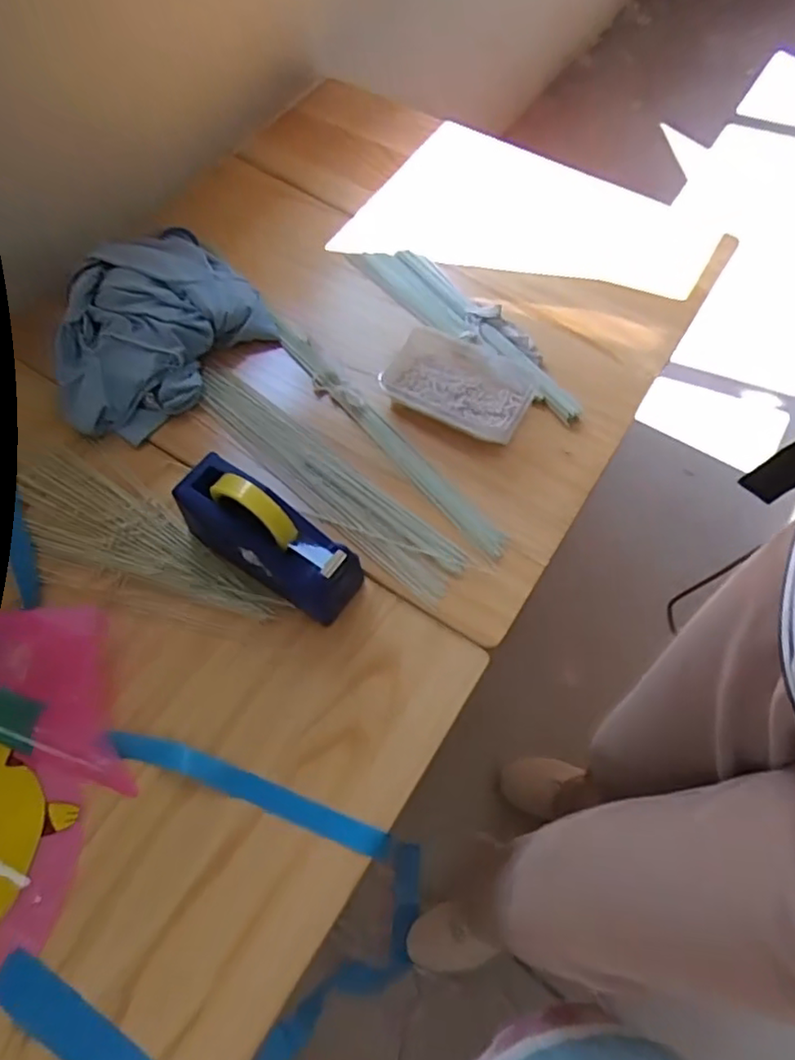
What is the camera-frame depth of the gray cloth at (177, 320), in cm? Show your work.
Edge pixels: (65, 419), (244, 278)
Real size across the view ≈ 30.0 cm
Size in pixels = sqrt((244 - 65)^2 + (419 - 278)^2) = 228 px
Focal length ≈ 650 px
Depth = focal length * real size / size in pixels = 650 * 30.0 / 228 = 85.5 cm
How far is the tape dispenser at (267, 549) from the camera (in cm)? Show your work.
Edge pixels: (180, 480), (353, 598)
Real size across the view ≈ 22.2 cm
Size in pixels = sqrt((353 - 180)^2 + (598 - 480)^2) = 209 px
Depth = focal length * real size / size in pixels = 650 * 22.2 / 209 = 69.0 cm
